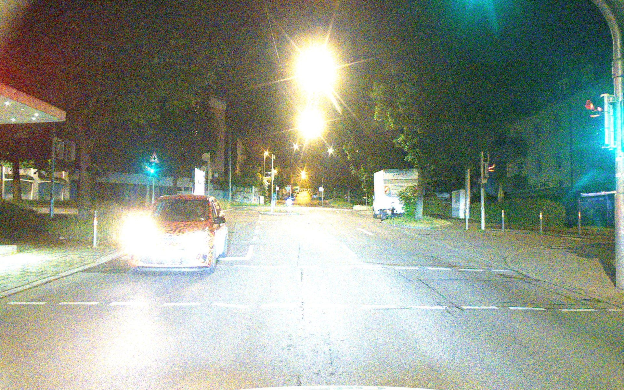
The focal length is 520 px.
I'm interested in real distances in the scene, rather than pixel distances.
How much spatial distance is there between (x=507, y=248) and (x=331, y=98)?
31910mm

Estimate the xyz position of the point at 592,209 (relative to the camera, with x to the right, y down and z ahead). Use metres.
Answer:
(18.09, 1.09, 34.40)

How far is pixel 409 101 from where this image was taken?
25904 mm

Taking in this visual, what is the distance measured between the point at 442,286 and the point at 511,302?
1460mm

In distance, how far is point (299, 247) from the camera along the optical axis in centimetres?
1545

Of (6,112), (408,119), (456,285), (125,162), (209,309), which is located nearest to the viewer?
(209,309)

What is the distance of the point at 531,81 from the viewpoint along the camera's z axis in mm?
26291

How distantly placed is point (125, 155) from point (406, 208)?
2517 centimetres

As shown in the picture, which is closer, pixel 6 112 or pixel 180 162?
pixel 6 112

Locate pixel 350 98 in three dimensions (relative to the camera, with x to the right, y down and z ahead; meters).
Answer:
(2.72, -7.20, 42.51)

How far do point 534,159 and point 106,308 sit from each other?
41381mm

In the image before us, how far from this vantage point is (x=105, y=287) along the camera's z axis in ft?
28.3

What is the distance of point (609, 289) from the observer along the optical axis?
8.69 meters

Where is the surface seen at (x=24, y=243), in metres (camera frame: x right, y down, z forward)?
(-7.94, 1.33, 14.25)

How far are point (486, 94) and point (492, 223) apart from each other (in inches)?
252

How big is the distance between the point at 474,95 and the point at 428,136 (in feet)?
18.0

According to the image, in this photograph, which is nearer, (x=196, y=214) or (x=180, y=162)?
(x=196, y=214)

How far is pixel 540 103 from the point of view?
46264 millimetres

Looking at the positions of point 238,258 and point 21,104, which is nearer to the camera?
point 21,104

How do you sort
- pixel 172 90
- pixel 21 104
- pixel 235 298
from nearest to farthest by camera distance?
pixel 235 298 → pixel 21 104 → pixel 172 90

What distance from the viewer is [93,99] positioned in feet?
55.5

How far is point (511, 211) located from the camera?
91.6 ft

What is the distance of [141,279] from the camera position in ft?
30.7
